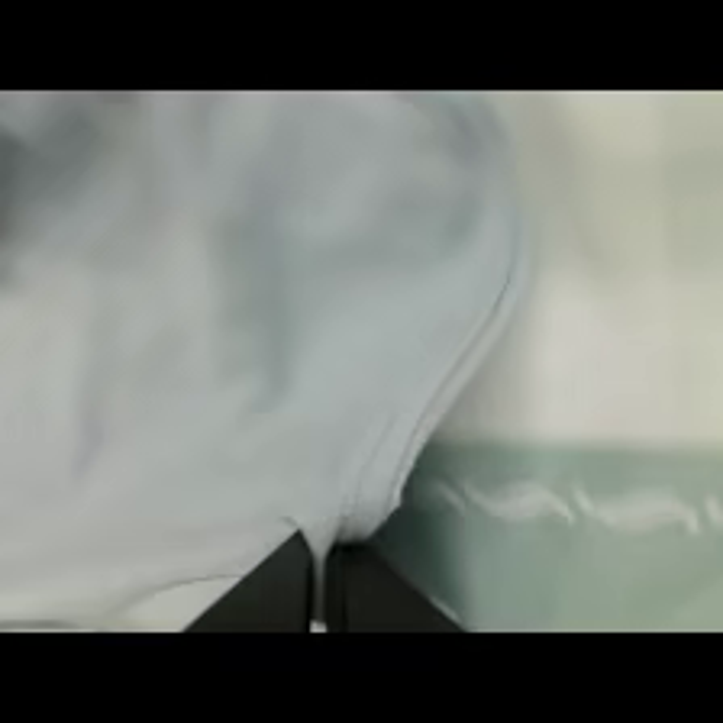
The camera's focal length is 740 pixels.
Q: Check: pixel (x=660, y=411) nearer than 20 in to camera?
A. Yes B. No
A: A. Yes
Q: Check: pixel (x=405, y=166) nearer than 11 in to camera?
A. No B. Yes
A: B. Yes
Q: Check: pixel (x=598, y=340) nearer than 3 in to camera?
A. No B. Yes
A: A. No
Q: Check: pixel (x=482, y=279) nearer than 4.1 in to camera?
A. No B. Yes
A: A. No
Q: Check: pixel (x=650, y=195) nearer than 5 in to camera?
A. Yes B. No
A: B. No
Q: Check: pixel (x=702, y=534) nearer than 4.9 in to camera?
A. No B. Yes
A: A. No
